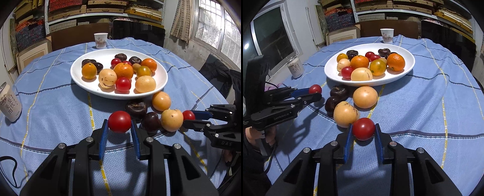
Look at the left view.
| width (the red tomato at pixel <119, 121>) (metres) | 0.029 |
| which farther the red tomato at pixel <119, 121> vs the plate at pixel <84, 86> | plate |
